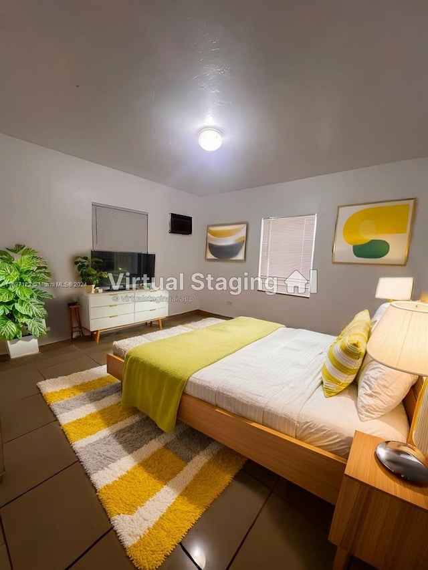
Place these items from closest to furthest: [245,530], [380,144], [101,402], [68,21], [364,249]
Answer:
[245,530]
[68,21]
[101,402]
[380,144]
[364,249]

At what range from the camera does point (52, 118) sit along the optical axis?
7.27 ft

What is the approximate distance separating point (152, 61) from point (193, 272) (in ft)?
12.2

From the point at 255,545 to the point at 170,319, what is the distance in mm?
3758

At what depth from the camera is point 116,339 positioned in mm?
3410

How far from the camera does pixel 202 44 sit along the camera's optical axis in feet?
4.58

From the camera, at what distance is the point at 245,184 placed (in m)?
3.97

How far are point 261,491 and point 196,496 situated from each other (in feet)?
1.23

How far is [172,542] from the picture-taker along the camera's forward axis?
1004 millimetres

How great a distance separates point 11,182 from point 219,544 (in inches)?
151

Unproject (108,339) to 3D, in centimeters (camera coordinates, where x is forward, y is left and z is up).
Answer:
(344, 166, -85)

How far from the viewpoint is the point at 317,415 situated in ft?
3.68

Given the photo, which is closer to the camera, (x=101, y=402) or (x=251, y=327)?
(x=101, y=402)

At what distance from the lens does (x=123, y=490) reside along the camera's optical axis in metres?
1.23

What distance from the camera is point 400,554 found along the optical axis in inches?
29.9

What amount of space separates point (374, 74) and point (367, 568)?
2.84 m

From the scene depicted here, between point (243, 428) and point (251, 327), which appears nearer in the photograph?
point (243, 428)

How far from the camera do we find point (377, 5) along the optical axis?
1148mm

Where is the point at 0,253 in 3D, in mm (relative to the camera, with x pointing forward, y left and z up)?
(2428, 2372, 349)

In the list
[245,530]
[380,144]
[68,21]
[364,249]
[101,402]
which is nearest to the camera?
[245,530]

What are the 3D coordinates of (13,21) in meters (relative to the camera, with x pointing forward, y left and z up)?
(1.29, 1.19, 1.56)

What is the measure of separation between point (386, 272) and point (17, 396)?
175 inches
